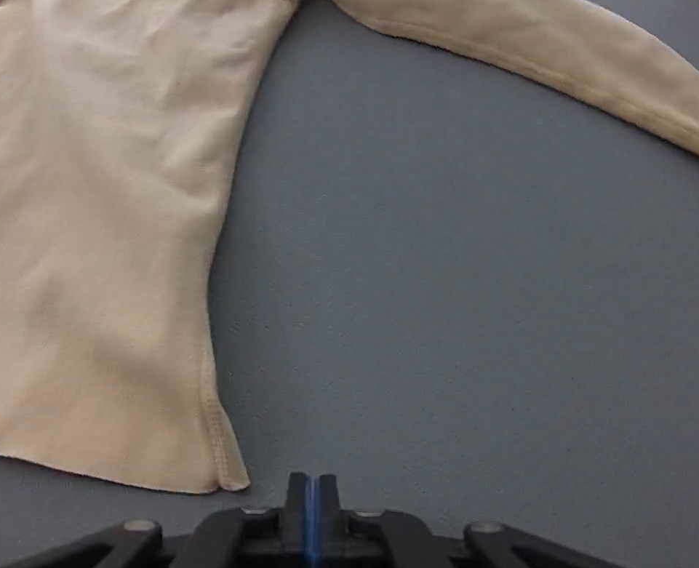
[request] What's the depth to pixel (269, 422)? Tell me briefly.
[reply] Depth: 20.8 cm.
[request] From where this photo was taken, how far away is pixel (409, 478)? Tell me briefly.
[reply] Depth: 19.4 cm.
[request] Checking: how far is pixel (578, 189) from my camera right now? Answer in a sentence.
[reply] I'd estimate 25.7 cm.
